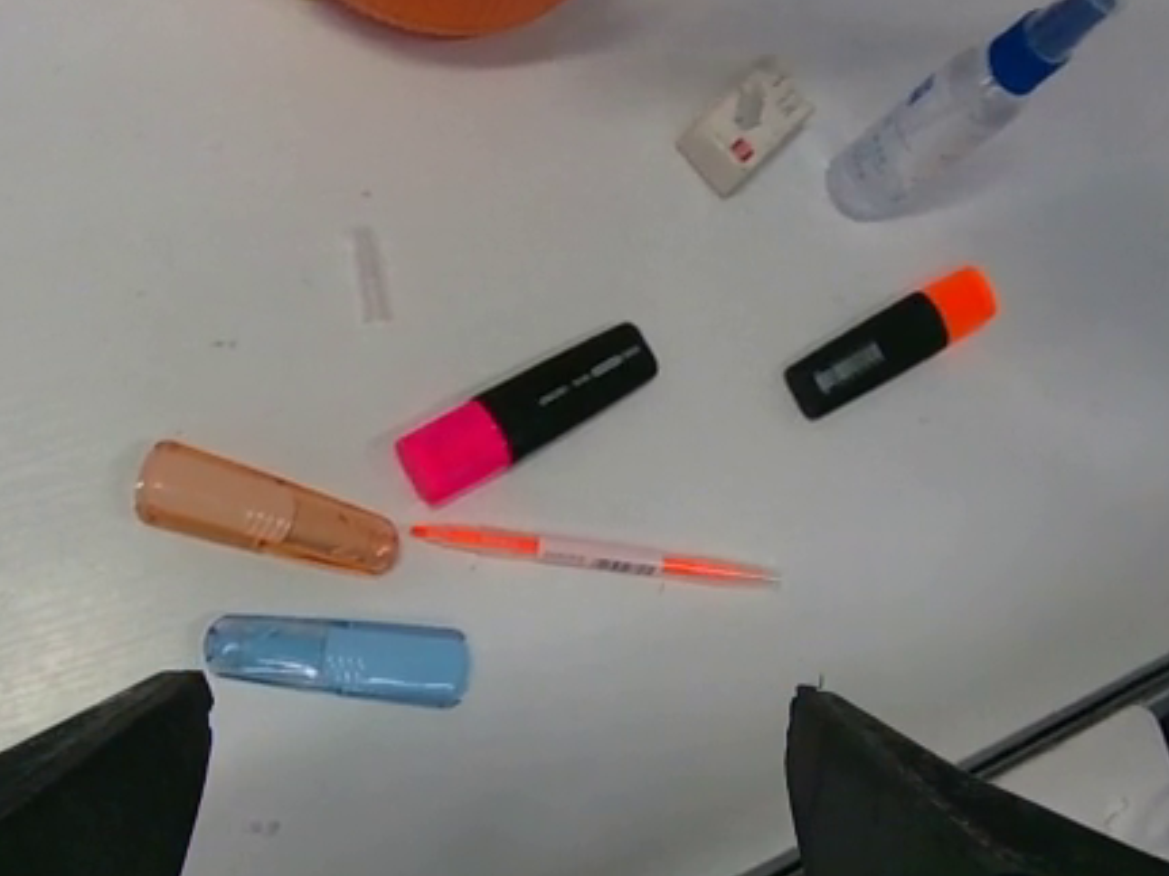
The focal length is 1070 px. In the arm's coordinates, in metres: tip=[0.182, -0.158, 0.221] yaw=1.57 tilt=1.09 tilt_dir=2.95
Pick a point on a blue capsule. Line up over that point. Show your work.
Blue capsule: pixel (334, 660)
Going straight down, the gripper lands at: (291, 740)
Gap right in the image ≈ 0.011 m
Gap up in the image ≈ 0.026 m
Image right, in the arm's axes = (cos(yaw), sin(yaw)) = (cos(1.57), sin(1.57)) = (0.001, 1.000)
Image up, in the arm's axes = (-sin(yaw), cos(yaw)) = (-1.000, 0.001)
Move = gap right * image right + gap up * image up = 0.011 * (0.001, 1.000) + 0.026 * (-1.000, 0.001) = (-0.026, 0.011) m
Goal = tip + move = (0.182, -0.158) + (-0.026, 0.011) = (0.156, -0.147) m
Distance to move = sqrt((-0.026)^2 + 0.011^2) = 0.028 m
Lined up already (within 0.02 m)? 0.028 >= 0.02, so no
